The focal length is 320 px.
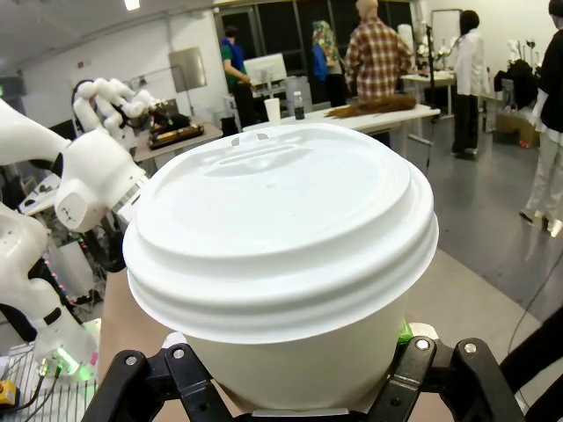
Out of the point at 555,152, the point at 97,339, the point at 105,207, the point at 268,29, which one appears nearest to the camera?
the point at 105,207

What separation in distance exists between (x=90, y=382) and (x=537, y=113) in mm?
2801

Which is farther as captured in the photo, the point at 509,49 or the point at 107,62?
the point at 107,62

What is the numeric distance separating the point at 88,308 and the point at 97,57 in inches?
202.00

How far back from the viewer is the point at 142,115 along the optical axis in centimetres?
203.4

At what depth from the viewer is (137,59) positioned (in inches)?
204.22

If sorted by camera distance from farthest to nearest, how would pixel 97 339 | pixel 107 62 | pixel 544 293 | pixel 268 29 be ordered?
pixel 268 29, pixel 107 62, pixel 544 293, pixel 97 339

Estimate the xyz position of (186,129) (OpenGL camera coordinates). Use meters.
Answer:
(-0.670, 0.629, -2.133)

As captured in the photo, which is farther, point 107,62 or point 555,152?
point 107,62

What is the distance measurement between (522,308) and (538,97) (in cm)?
145.0

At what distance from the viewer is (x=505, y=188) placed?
2.554 meters

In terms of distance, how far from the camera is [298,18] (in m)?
5.823

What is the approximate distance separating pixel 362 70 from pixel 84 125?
2059 millimetres

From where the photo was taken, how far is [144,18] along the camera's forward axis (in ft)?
15.993

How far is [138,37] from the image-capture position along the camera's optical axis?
16.442 ft

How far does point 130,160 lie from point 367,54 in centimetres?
224.1

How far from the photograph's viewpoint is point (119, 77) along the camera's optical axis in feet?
17.033

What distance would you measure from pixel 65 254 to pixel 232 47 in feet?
11.025

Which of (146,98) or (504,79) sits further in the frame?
(504,79)

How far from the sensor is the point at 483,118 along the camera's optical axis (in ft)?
14.045

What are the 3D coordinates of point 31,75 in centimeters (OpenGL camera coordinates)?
(-486.2, 279.8, -439.2)

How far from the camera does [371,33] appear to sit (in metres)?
2.094

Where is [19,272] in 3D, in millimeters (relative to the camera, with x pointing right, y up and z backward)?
(-592, -120, -546)
